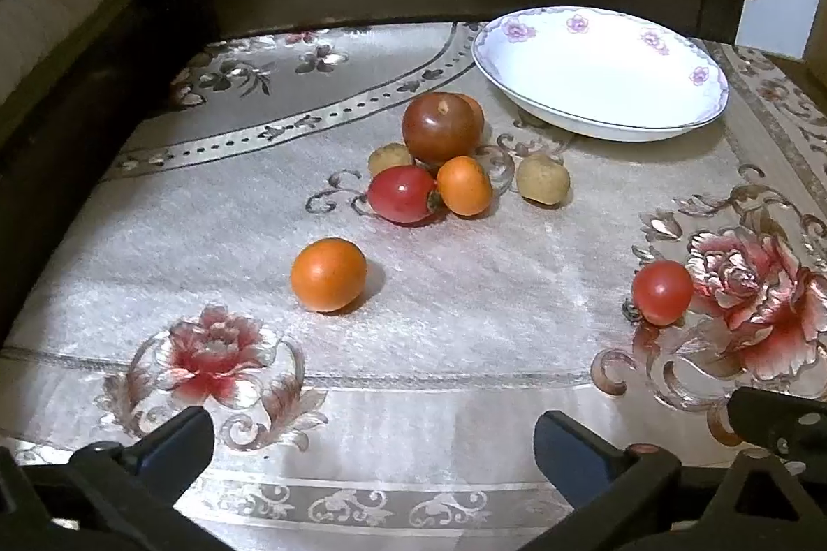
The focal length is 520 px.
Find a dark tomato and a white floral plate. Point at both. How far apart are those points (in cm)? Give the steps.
Dark tomato: pixel (441, 126), depth ≈ 25.1 cm
White floral plate: pixel (601, 77), depth ≈ 32.9 cm
Offset across the image ≈ 15.0 cm
Depth offset = 32.9 − 25.1 = 7.8 cm
Straight-line distance = √(offset across the image² + depth offset²) = √(15.0² + 7.8²) = 16.9 cm
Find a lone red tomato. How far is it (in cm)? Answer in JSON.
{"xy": [661, 292], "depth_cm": 19.4}
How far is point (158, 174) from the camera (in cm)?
31.5
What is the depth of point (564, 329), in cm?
21.3
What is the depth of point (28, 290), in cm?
25.8
